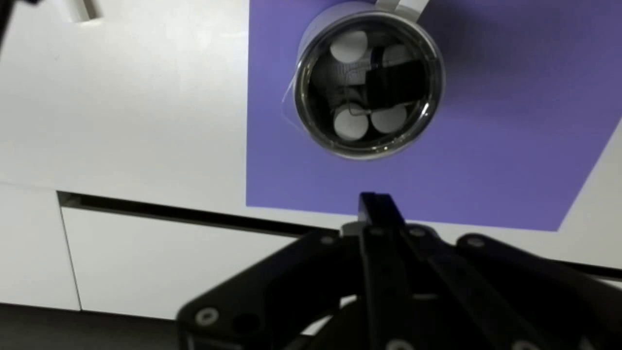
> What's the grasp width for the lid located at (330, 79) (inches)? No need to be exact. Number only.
3
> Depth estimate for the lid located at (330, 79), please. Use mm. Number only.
210
